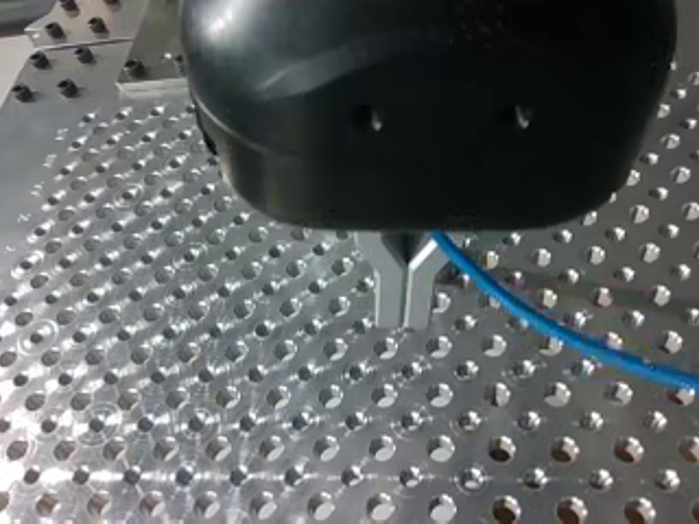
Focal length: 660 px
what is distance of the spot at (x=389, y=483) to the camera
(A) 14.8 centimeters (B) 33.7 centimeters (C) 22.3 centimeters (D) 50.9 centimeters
C
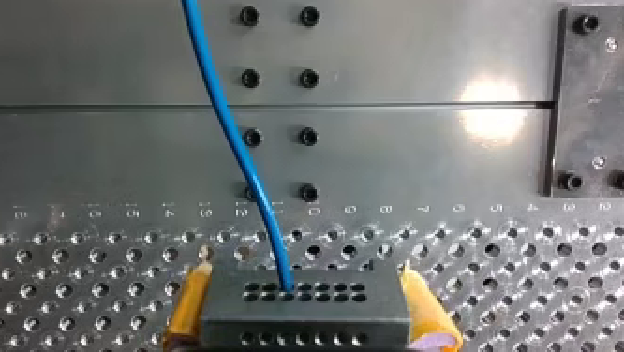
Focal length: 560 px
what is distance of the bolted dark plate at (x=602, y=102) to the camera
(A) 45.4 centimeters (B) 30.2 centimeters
B
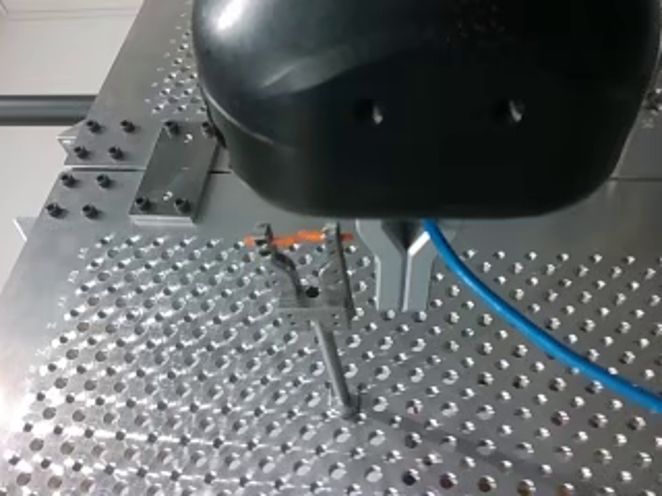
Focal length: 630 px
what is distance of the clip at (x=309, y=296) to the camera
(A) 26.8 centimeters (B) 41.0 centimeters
A
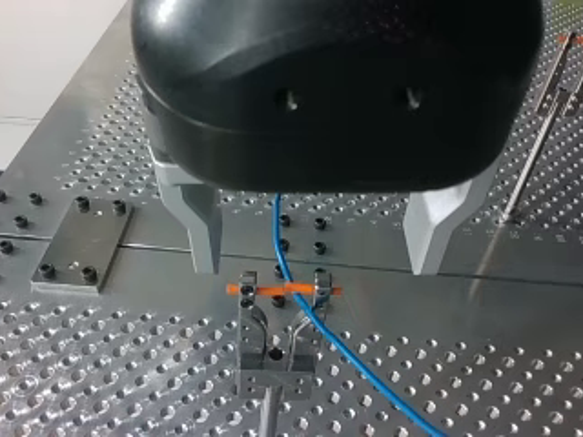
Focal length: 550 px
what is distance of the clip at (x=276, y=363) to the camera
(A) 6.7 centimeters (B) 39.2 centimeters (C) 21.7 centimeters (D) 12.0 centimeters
C
